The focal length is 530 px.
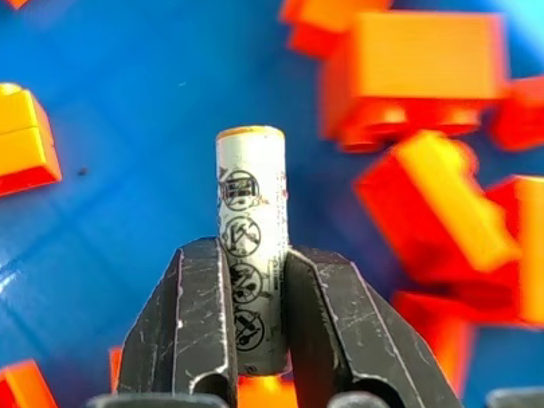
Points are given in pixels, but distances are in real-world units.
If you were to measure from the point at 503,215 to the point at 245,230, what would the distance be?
0.059 m

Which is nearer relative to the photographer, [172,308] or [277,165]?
[172,308]

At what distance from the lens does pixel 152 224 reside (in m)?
0.142

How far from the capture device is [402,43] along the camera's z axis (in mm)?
127

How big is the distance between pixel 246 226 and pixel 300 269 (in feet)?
0.050

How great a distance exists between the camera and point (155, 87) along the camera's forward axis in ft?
0.495

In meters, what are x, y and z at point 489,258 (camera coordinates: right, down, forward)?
(0.045, 0.012, 0.115)

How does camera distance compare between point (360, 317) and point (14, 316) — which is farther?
point (14, 316)

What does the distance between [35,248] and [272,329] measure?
7.3cm

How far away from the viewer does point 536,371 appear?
0.485 feet

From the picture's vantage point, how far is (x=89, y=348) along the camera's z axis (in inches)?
5.22

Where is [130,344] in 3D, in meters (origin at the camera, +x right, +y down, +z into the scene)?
(-0.019, 0.019, 0.070)

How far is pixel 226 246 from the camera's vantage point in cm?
10.6

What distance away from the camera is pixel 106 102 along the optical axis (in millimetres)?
148

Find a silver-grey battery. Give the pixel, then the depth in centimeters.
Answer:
(253,193), 10.4 centimeters

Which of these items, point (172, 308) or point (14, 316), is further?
point (14, 316)

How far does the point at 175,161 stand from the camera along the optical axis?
0.147 meters

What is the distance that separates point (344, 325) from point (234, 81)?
9.9 cm
